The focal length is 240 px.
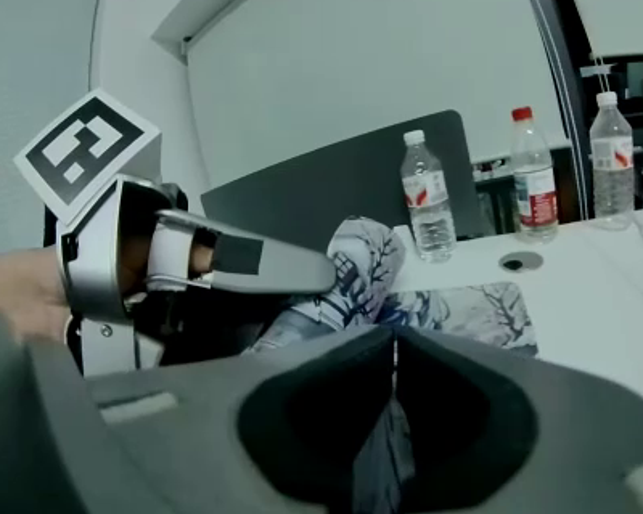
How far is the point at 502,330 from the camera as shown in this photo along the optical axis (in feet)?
0.67

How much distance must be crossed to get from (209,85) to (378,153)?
0.87 metres

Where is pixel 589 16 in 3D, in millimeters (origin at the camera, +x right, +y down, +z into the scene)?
(649, -602, 167)

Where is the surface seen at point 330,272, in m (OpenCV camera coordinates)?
(0.005, 0.010, 0.155)

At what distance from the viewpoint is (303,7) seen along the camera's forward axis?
534mm

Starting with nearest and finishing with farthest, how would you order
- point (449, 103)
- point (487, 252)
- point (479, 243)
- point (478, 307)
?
point (478, 307), point (487, 252), point (479, 243), point (449, 103)

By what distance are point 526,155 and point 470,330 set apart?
0.28m

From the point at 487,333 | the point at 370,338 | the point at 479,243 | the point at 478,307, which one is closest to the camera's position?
the point at 370,338

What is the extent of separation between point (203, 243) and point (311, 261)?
6.0 centimetres

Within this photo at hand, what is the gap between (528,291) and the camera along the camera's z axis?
230 mm

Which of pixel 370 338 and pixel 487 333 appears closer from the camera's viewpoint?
pixel 370 338

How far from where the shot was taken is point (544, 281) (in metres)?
0.23

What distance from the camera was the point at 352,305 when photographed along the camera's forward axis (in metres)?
0.16

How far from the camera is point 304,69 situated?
0.62 meters

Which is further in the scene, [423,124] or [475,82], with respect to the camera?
[475,82]

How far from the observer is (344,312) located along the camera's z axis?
0.16 meters

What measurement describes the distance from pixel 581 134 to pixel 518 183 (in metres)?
0.35

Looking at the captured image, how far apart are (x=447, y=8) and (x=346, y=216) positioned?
596 millimetres

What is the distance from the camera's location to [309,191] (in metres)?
0.55

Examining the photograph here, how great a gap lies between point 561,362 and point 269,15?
1.10 meters

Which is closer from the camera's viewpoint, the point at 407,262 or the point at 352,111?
the point at 407,262

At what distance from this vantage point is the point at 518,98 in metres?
0.36

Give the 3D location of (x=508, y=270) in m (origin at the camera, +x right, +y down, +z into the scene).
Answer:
(0.261, 0.032, 0.282)
